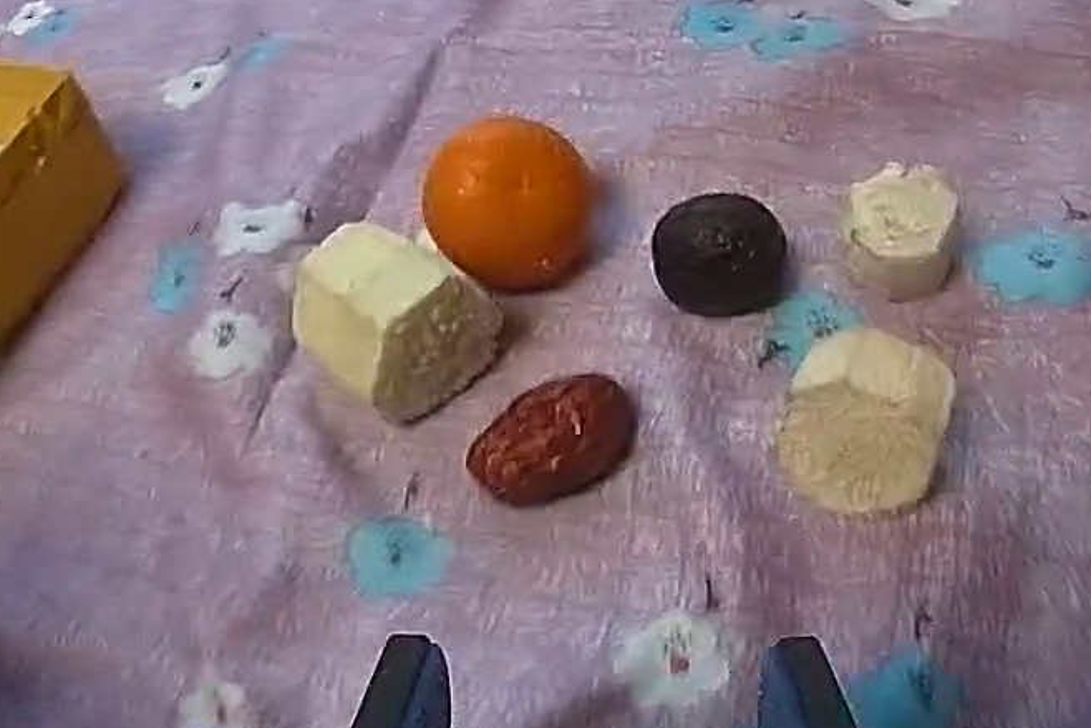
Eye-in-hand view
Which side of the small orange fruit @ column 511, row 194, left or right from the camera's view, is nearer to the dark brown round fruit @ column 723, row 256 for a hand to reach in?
right
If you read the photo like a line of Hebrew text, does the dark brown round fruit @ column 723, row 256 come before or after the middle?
before
